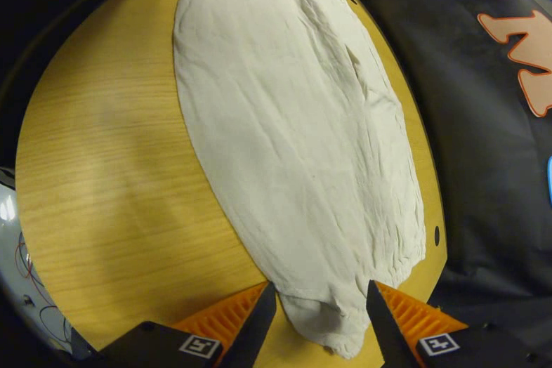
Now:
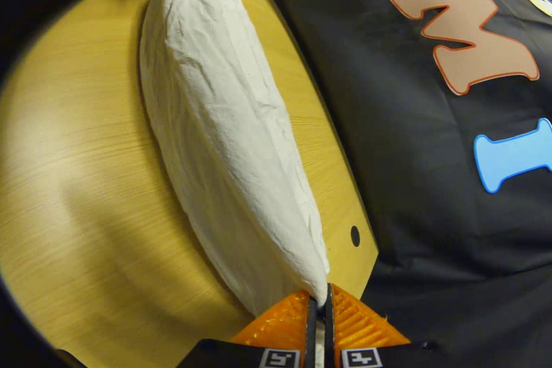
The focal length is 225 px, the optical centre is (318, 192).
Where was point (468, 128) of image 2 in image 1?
[544, 148]
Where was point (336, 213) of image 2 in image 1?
[427, 210]
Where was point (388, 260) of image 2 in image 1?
[455, 267]
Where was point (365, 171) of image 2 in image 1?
[453, 177]
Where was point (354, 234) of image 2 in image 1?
[436, 233]
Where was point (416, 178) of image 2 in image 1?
[497, 189]
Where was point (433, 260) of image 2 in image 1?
[495, 271]
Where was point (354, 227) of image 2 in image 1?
[437, 227]
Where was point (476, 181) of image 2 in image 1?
[546, 198]
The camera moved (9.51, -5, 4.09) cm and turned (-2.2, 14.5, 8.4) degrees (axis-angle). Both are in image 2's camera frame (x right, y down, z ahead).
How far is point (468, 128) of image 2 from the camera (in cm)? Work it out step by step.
In image 1: (544, 148)
Lens distortion: too large to triangulate
Estimated depth ≈ 44.3 cm
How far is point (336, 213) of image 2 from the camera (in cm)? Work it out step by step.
In image 1: (427, 210)
Lens distortion: too large to triangulate
Estimated depth ≈ 48.6 cm
